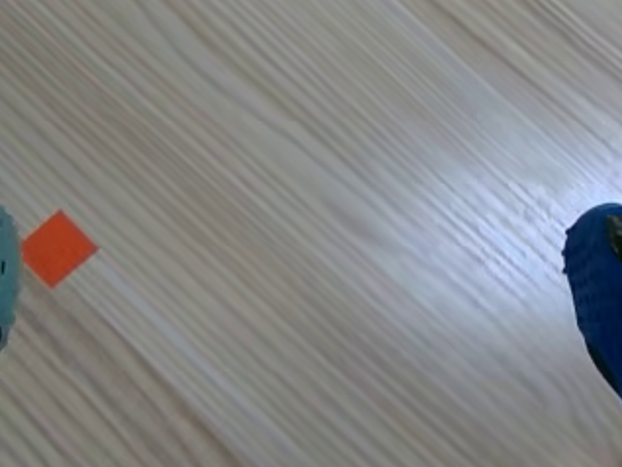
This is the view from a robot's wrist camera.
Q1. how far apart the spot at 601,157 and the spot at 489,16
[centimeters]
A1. Roughly 6.8 centimeters in a straight line.

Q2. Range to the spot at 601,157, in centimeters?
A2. Looks like 27.6 centimeters.

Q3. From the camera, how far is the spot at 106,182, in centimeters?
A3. 26.8 centimeters, roughly.

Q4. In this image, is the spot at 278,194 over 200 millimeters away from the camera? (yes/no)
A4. Yes

